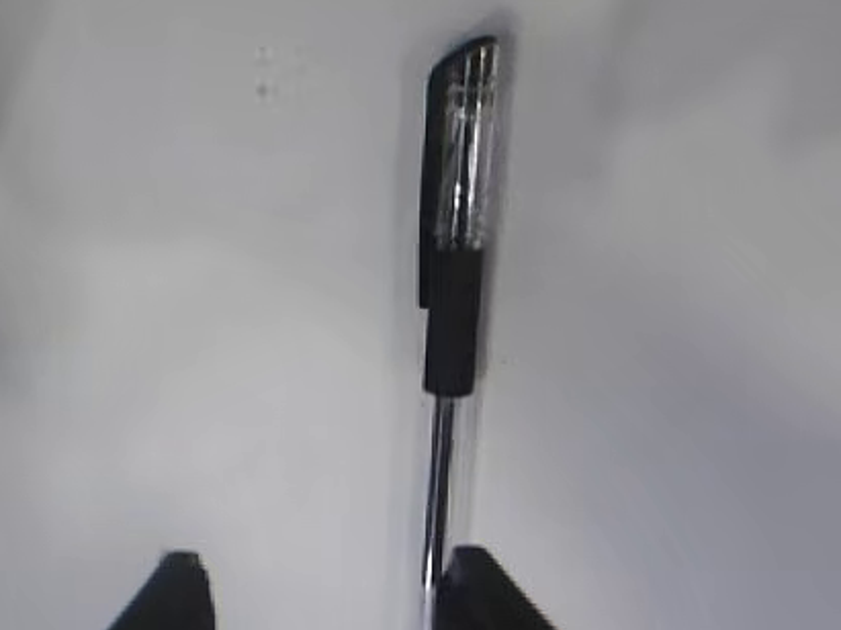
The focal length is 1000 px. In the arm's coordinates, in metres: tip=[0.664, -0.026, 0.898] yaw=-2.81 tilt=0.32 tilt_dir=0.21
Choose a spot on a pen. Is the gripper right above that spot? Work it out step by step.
Pen: pixel (449, 354)
Going straight down, the gripper lands at: (443, 337)
Offset right in the image ≈ 0.002 m
Offset up in the image ≈ -0.003 m
Image right, in the arm's axes = (cos(yaw), sin(yaw)) = (cos(-2.81), sin(-2.81)) = (-0.946, -0.326)
Image up, in the arm's axes = (-sin(yaw), cos(yaw)) = (0.326, -0.946)
Move = offset right × image right + offset up × image up = 0.002 × (-0.946, -0.326) + (-0.003) × (0.326, -0.946) = (-0.003, 0.002) m
Target = tip + move = (0.664, -0.026) + (-0.003, 0.002) = (0.661, -0.024) m
Distance to move = √((-0.003)² + 0.002²) = 0.004 m
Lined up (within 0.02 m)? 0.004 < 0.02, so yes
